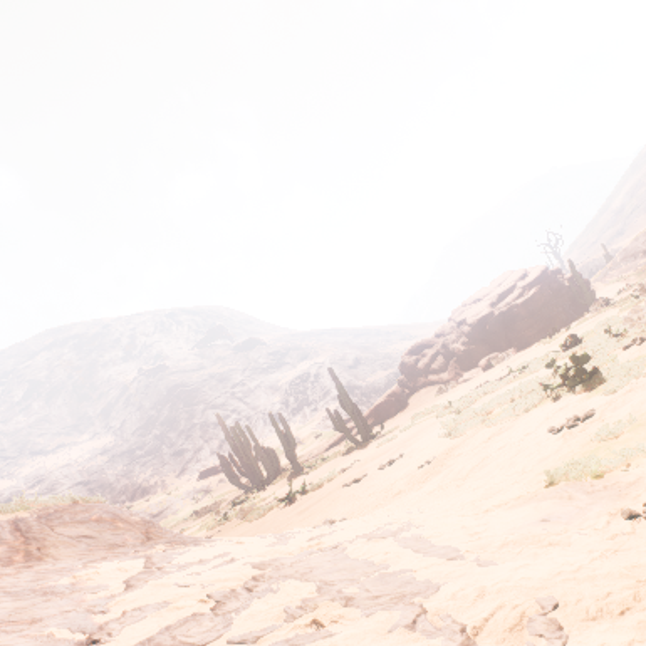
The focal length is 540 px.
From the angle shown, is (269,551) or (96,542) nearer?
(269,551)

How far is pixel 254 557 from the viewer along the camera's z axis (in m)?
3.72

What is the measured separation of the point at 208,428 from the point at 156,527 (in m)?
63.9

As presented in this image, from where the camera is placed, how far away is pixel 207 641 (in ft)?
6.63

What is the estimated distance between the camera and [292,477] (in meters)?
27.0

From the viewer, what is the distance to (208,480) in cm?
4936

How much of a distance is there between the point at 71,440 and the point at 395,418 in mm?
68109

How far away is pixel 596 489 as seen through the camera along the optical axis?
3.94 metres

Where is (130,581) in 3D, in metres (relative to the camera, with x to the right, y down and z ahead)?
(-1.17, 1.60, 3.28)

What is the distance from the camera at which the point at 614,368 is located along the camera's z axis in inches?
348

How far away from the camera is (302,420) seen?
6414 centimetres

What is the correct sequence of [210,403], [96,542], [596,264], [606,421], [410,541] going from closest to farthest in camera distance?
[410,541] < [96,542] < [606,421] < [596,264] < [210,403]

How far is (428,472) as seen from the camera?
9.07 m

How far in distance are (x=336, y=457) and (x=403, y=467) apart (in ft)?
46.6

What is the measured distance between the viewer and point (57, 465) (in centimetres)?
7210

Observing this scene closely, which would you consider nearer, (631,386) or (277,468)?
(631,386)

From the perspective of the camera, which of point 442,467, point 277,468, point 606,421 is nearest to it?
point 606,421

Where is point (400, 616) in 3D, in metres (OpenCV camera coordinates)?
(0.32, 1.22, 2.06)

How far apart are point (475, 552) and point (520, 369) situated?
608 inches

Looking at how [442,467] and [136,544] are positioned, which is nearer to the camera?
[136,544]

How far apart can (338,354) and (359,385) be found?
10105 mm

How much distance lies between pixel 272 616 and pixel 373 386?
63437mm

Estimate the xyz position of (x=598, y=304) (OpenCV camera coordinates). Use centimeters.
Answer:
(1556, -93, 2897)
